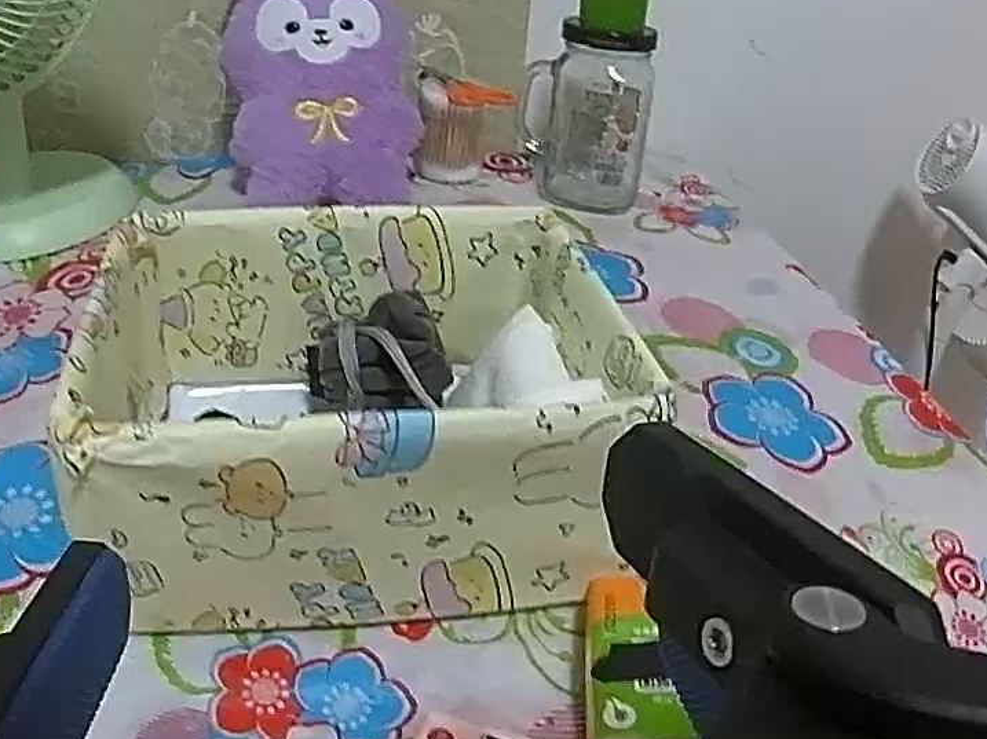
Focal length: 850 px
Question: Is the cartoon-print storage box near [322, 520] too wide to fit between the fingers when they open to 14 cm?
Answer: yes

Question: In camera depth, does carrying the cartoon-print storage box near [322, 520] to the purple plush take it farther from the lens or closer to the lens?
Answer: farther

Question: Taking the cartoon-print storage box near [322, 520] as the starting point, is the purple plush up or down in the frame?
Answer: up

